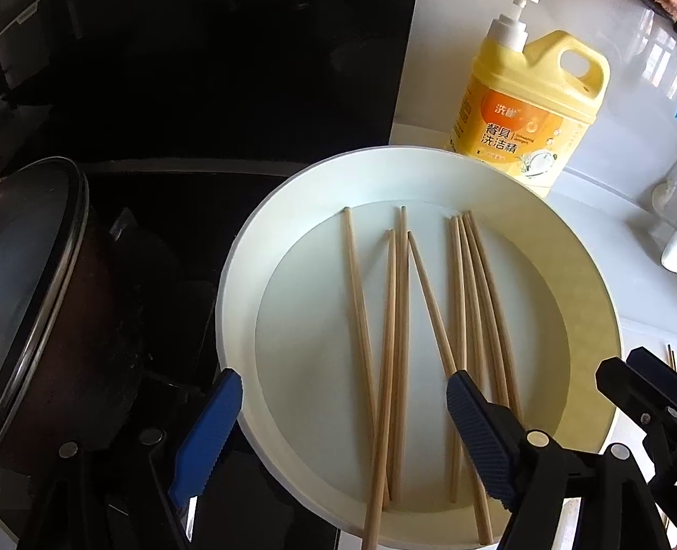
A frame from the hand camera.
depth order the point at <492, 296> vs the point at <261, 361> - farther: The point at <492, 296>
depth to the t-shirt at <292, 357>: Not in this picture
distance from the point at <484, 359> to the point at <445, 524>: 12.3 centimetres
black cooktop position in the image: <252, 539>
